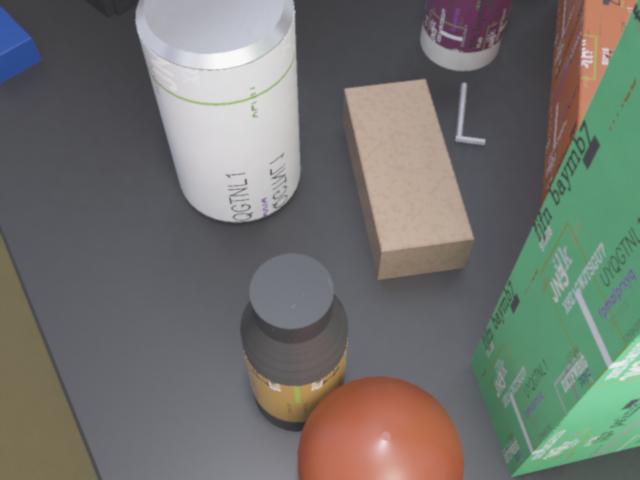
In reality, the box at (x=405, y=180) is 5 centimetres wide.
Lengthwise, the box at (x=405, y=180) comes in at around 11 centimetres.
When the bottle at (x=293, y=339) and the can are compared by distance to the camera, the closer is the bottle.
